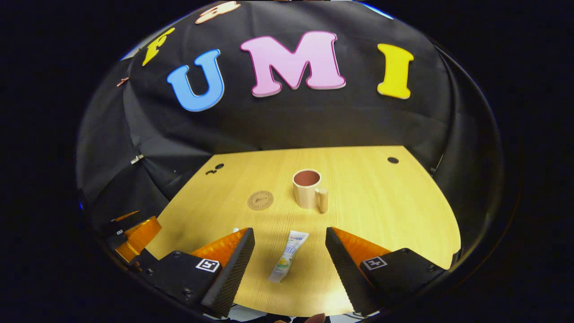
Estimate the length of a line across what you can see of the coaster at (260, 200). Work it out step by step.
Physical span ≈ 9.1 cm
Opposite edges: (247, 204), (273, 196)
Apparent span = √((273 − 247)² + (204 − 196)²) = 27 px
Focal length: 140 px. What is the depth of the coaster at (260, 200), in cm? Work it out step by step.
Distance = focal length × physical span ÷ apparent span = 140 × 9.1 ÷ 27 = 47.2 cm
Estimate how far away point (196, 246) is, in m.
0.303
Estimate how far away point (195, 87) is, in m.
0.450
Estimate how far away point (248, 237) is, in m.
0.121
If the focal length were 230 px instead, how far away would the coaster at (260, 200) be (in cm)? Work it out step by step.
Distance = focal length × physical span ÷ apparent span = 230 × 9.1 ÷ 27 = 77.5 cm
